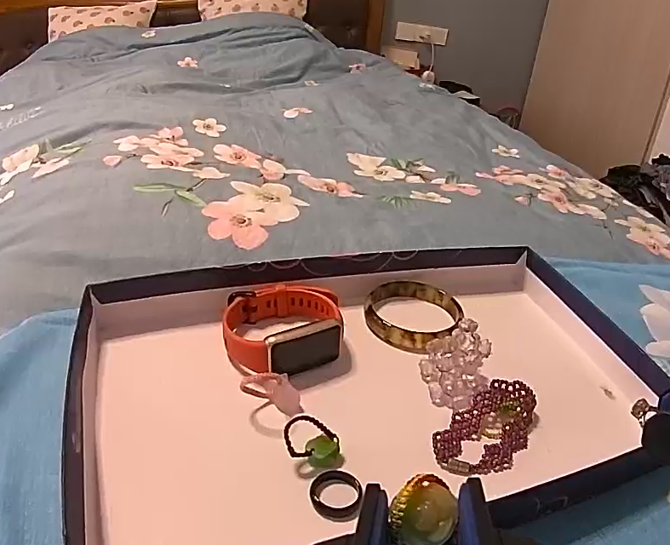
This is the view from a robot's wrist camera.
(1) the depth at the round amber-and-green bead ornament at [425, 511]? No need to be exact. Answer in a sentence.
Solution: From where the picture was taken, the round amber-and-green bead ornament at [425, 511] is about 4in away.
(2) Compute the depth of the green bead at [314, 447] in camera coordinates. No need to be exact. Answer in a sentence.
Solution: In camera coordinates, the green bead at [314, 447] has a depth of 9in.
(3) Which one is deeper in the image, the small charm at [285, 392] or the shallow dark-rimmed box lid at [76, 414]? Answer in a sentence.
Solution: Between the small charm at [285, 392] and the shallow dark-rimmed box lid at [76, 414], the one that lies farther from the camera is the small charm.
